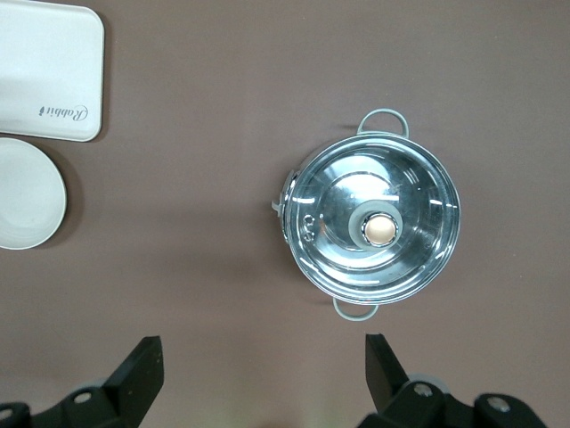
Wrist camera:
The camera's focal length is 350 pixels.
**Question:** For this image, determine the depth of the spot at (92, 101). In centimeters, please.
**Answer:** 59.9 centimeters

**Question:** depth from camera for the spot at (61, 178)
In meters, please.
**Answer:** 0.613 meters

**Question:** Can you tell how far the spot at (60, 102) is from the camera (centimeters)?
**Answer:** 60.1 centimeters

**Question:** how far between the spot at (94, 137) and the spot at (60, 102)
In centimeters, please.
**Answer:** 8.3 centimeters

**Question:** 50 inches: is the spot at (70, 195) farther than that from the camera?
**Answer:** no

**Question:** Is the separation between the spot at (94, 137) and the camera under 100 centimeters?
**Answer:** yes

